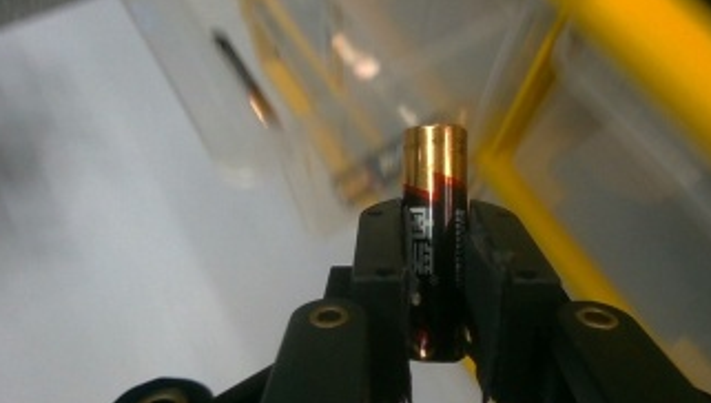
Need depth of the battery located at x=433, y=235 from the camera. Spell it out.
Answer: Nine centimetres
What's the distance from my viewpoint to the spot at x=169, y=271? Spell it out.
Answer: Thirty-nine centimetres
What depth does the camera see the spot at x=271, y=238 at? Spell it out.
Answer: Forty centimetres
